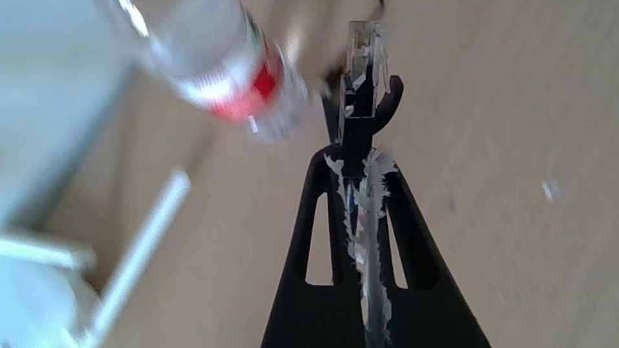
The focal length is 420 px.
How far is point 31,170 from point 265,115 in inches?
9.82

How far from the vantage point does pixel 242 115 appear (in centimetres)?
28.1

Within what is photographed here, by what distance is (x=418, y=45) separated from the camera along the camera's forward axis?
0.322 m

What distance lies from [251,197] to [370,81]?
0.815ft

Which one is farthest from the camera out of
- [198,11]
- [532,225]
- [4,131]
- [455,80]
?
[4,131]

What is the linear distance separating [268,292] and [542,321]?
0.187 meters

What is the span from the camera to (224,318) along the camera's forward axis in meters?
0.325

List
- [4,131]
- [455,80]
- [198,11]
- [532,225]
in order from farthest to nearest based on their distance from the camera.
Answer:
[4,131], [455,80], [532,225], [198,11]

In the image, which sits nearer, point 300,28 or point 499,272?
point 499,272

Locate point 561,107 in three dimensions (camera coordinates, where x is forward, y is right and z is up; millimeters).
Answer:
(277, 170, 45)

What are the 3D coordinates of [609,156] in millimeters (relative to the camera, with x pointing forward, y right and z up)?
(260, 191, 11)

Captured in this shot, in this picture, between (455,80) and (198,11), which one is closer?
(198,11)

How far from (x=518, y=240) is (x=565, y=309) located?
0.158ft

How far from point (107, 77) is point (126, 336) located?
0.241m

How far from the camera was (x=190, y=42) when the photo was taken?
8.58 inches

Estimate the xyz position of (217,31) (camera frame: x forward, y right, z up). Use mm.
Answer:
(226, -49, 77)

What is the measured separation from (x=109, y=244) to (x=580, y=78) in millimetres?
401

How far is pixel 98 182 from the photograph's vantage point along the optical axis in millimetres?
403

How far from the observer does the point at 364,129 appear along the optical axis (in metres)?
0.108

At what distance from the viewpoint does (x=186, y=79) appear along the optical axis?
232mm

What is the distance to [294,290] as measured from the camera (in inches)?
3.28

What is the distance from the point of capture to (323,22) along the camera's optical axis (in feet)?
1.170
